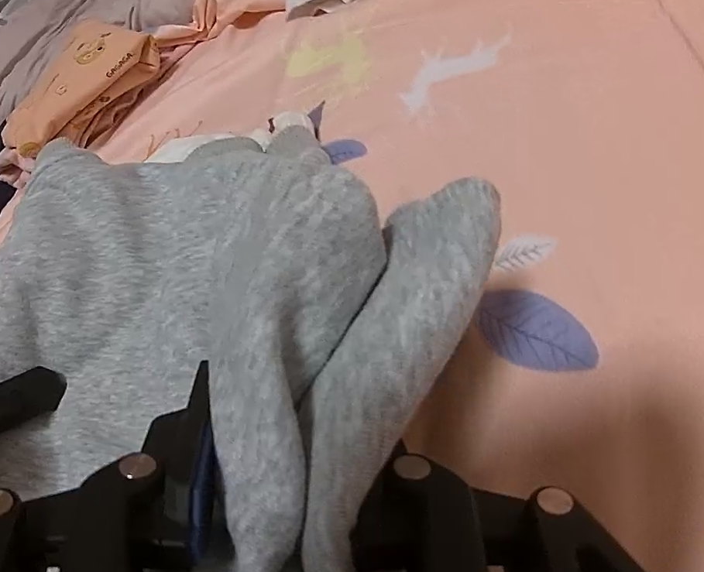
Comparing the spot at x=365, y=480 with the grey garment at pixel x=157, y=278, the object at greater depth is the grey garment at pixel x=157, y=278.
The photo places the spot at x=516, y=107 at a depth of 7.7 inches.
The distance from the camera to the spot at x=82, y=259 is 6.9 inches.
